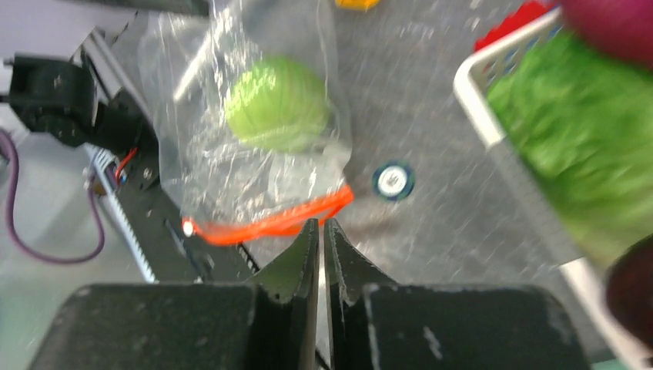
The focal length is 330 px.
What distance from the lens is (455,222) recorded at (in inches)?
11.30

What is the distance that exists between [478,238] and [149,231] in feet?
1.270

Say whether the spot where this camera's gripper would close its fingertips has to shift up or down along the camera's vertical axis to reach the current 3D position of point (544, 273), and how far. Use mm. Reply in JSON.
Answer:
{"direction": "down", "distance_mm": 50}

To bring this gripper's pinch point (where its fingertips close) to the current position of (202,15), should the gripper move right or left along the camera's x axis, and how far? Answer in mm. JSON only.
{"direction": "left", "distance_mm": 91}

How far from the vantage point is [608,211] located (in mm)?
174

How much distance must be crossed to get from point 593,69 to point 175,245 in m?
0.421

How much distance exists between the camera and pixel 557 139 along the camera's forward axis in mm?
171

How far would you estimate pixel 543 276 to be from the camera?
25.2cm

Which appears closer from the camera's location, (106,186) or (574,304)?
(574,304)

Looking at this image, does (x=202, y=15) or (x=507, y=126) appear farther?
(x=202, y=15)

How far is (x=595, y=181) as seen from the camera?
6.74 inches

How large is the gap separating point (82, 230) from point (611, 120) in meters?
0.607

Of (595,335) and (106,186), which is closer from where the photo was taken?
(595,335)

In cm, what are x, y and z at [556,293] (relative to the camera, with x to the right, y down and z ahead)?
(17.2, 8.0, 24.6)

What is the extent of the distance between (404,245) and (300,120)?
145 mm

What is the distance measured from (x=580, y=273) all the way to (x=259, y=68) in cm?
26.2

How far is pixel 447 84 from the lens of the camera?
322 mm

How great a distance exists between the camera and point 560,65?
0.608 ft

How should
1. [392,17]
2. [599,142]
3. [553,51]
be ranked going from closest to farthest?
1. [599,142]
2. [553,51]
3. [392,17]

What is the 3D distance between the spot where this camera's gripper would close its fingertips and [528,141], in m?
0.124

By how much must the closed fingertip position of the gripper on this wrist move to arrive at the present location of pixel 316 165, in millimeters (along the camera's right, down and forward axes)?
(-6, -35, 146)

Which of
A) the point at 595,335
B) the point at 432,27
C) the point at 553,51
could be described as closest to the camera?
the point at 553,51

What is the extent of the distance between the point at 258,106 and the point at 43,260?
1.538ft

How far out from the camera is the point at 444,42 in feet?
1.099

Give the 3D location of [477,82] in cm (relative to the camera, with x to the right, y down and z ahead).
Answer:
(11.0, -7.4, 23.8)

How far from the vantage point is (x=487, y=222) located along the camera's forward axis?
0.909 ft

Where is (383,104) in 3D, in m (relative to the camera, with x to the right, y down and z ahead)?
(0.061, -0.084, 0.344)
